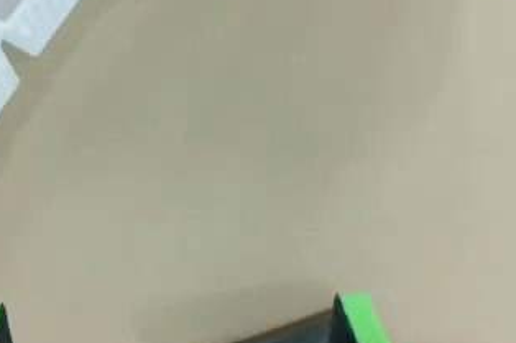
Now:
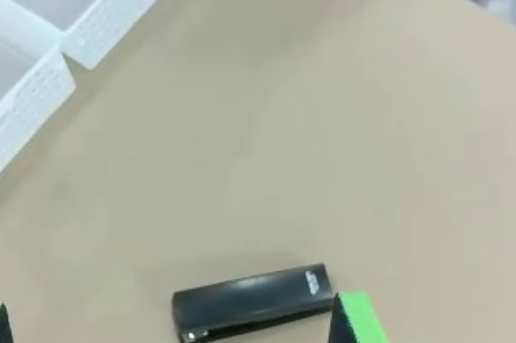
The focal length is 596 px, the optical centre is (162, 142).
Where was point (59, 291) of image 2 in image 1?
out of view
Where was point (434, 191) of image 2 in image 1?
[465, 192]
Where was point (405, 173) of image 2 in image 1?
[432, 173]
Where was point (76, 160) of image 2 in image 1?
[34, 178]
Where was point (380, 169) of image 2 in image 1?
[405, 171]
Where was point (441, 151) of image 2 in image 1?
[469, 144]
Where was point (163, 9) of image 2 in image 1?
out of view
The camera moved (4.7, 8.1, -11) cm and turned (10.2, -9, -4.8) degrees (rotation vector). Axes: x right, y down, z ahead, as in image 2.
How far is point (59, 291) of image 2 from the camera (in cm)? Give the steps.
In image 1: out of view, so can't triangulate
Depth by eye ≈ 48.3 cm
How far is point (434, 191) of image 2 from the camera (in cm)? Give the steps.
In image 1: (465, 192)
Lens distortion: too large to triangulate
Depth by eye ≈ 44.5 cm
